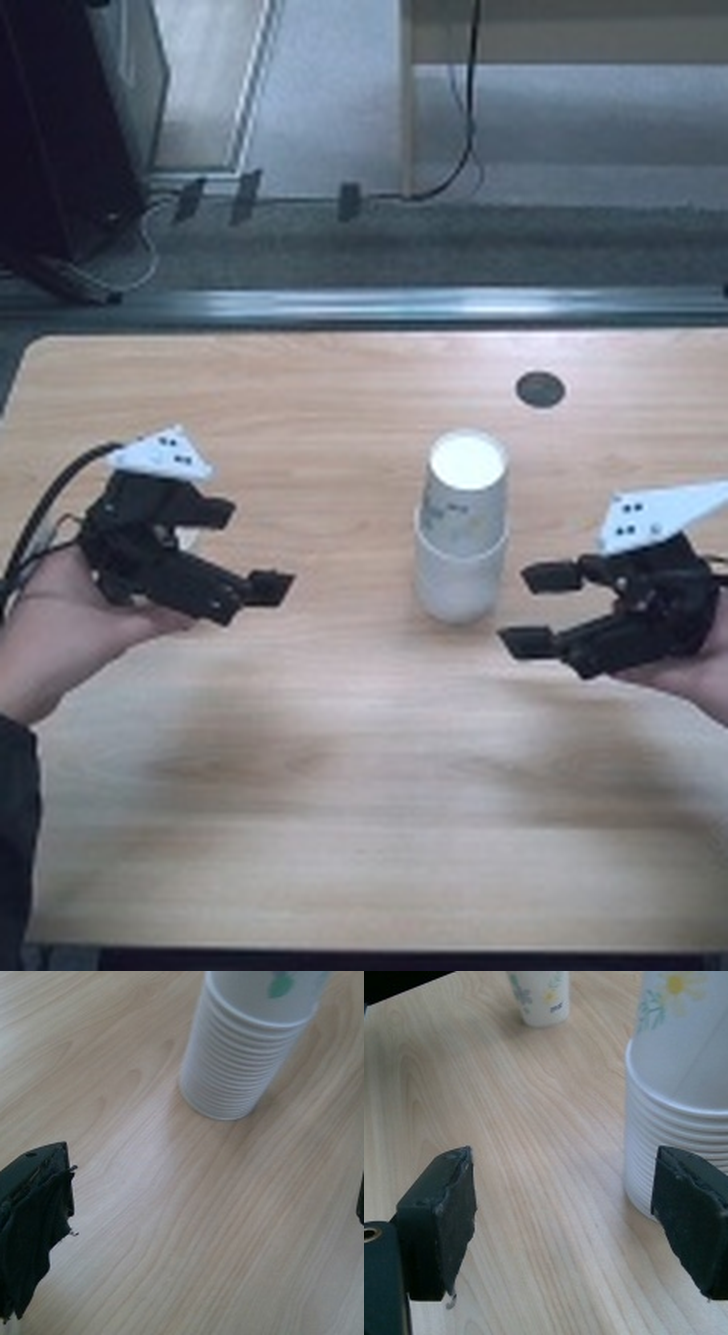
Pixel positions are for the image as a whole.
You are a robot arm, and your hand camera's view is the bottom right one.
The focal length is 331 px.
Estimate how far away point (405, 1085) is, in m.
0.347
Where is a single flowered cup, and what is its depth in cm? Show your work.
Pixel: (538, 997)
Edges: (516, 999), (569, 999)
Apparent size = 569 − 516 = 53 px
Actual size ≈ 5.6 cm
Depth = focal length × actual size ÷ apparent size = 331 × 5.6 ÷ 53 = 35.0 cm
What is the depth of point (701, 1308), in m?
0.172
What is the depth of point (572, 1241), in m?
0.208
